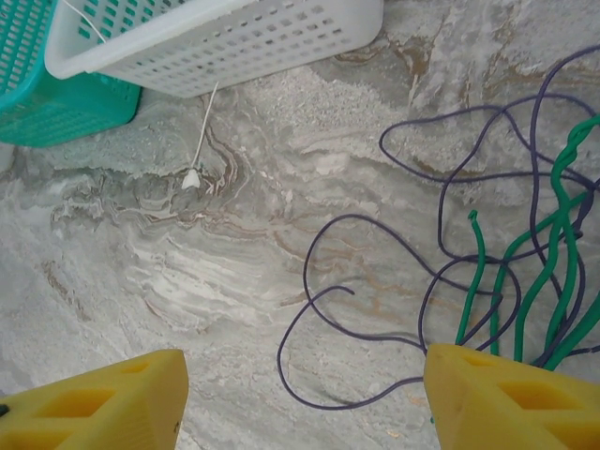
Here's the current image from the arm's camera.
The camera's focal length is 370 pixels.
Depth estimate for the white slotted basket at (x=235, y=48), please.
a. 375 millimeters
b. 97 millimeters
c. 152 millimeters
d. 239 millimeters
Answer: d
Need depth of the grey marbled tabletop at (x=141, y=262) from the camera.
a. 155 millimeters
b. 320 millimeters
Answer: b
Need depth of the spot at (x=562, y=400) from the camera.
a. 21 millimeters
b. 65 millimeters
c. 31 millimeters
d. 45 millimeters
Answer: b
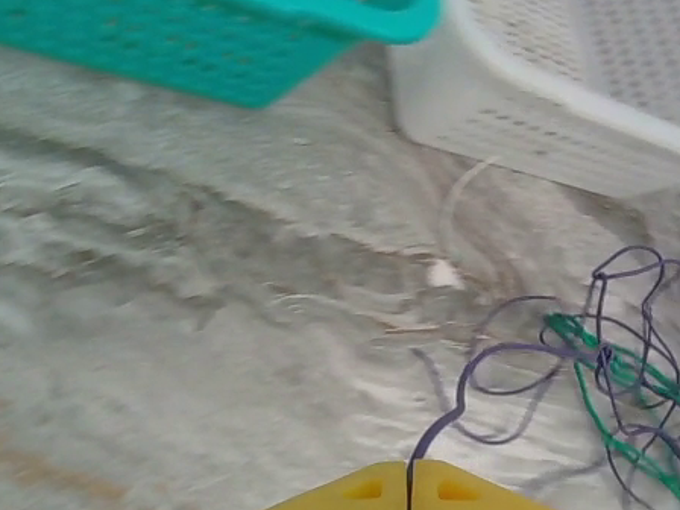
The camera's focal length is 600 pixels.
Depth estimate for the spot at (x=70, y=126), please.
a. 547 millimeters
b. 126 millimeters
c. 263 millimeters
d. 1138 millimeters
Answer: c
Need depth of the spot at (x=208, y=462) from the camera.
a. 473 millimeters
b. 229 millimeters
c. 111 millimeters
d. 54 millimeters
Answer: b
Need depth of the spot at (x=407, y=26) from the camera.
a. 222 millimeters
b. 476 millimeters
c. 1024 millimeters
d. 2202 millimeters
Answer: a
